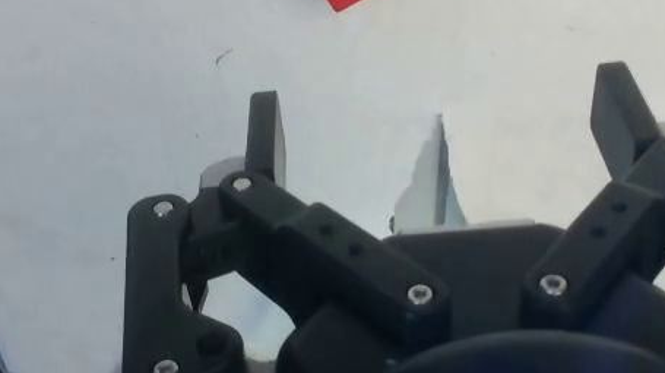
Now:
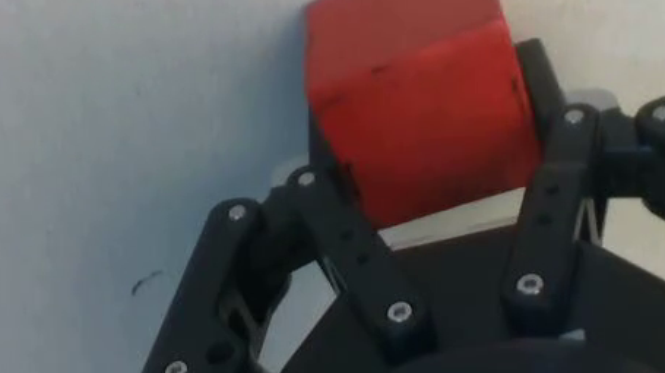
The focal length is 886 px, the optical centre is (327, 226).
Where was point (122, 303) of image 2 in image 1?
[209, 71]
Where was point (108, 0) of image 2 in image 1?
out of view
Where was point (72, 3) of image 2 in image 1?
out of view
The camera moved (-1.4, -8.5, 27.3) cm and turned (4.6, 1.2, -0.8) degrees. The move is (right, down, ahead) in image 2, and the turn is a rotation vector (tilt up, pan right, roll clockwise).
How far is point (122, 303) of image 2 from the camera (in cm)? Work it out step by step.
Same point in image 1: (209, 71)
Lens distortion: small
With the camera's turn undone = (209, 71) rotated by (-4.6, -1.2, 0.8) degrees = (193, 141)
Disparity in y = 141 - 303 = -162 px
Pixels from centre = 141 - 226 = -85 px
Depth = (focal length · move down - pixels from centre · move ahead) / disparity = (886 · (-8.5) - (-85) · 27.3) / (-162) = (-7531 - (-2320.5)) / (-162) = -5210.5 / (-162) = 32.2 cm
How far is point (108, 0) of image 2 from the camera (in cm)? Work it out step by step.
Same point in image 1: out of view, so can't triangulate
Estimated depth ≈ 25.2 cm
